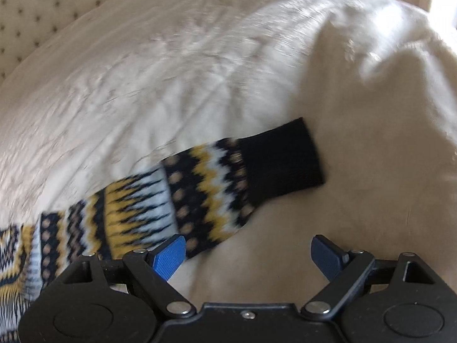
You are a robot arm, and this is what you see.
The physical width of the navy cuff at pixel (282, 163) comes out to 6.6 cm.
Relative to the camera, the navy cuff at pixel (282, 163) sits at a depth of 20.5 cm.
